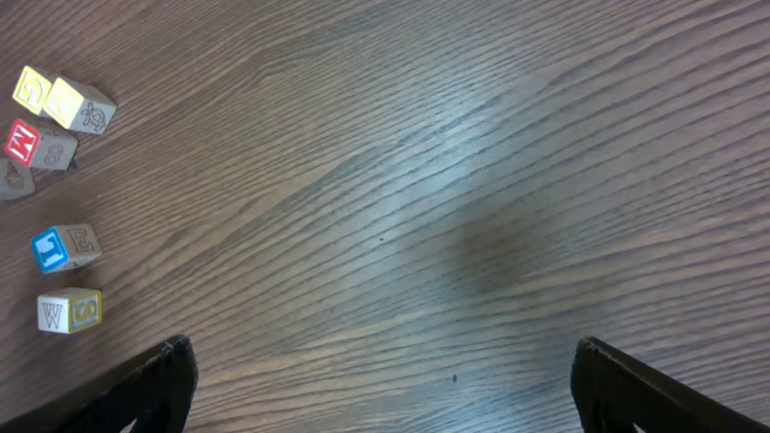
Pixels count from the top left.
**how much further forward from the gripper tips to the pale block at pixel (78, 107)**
Something like 23.2 centimetres.

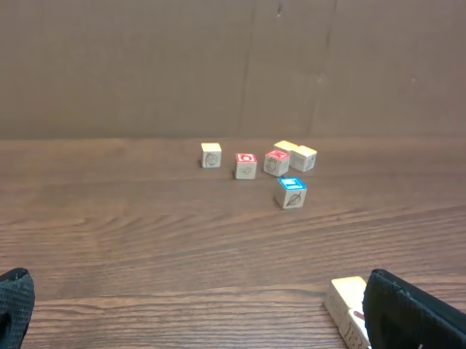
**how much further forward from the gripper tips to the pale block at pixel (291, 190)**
Something like 28.6 centimetres.

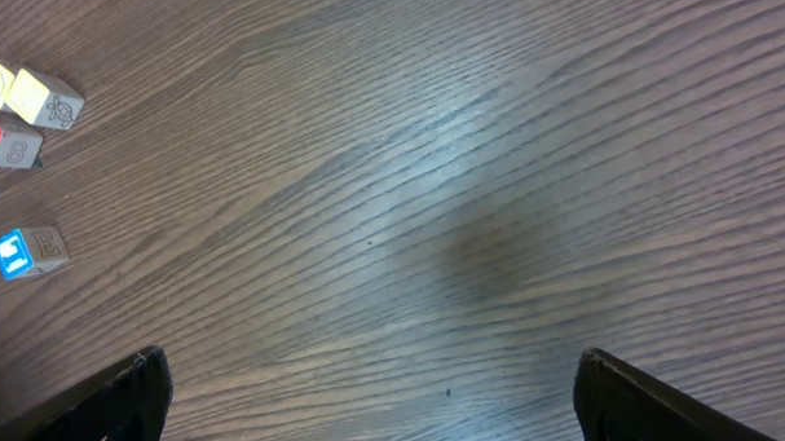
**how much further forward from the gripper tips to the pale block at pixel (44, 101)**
Something like 23.2 centimetres.

